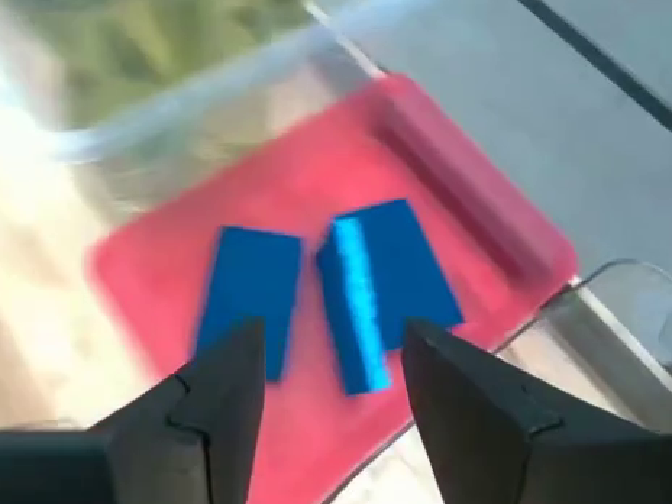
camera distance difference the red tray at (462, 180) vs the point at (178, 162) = 3.0 inches.
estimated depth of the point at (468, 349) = 3.5 inches.
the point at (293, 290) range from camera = 13.0 inches.
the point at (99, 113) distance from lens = 8.3 inches.
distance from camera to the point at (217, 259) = 12.9 inches.
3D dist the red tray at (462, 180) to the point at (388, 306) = 4.4 inches.
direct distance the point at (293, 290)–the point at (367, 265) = 2.3 inches.
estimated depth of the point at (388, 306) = 13.5 inches.
